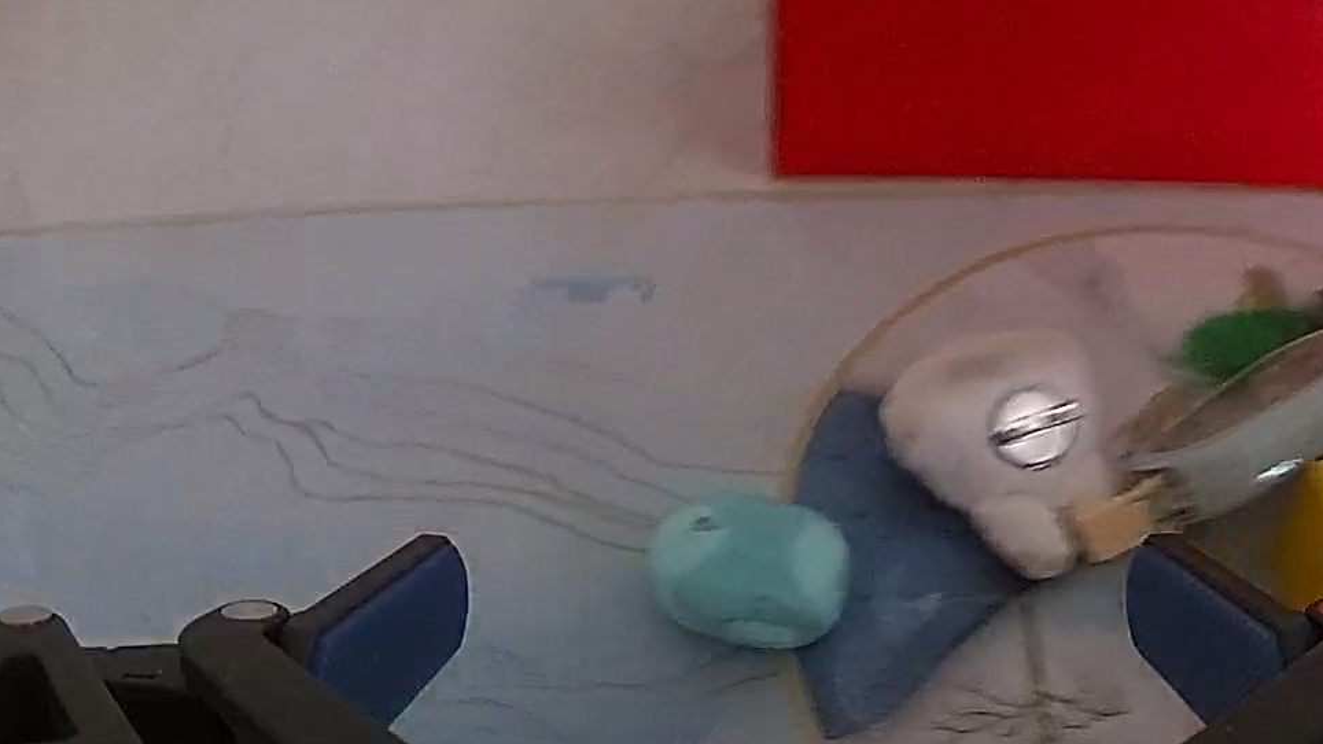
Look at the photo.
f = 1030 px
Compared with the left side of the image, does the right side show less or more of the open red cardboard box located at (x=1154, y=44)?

More.

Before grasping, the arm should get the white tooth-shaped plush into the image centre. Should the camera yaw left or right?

Right.

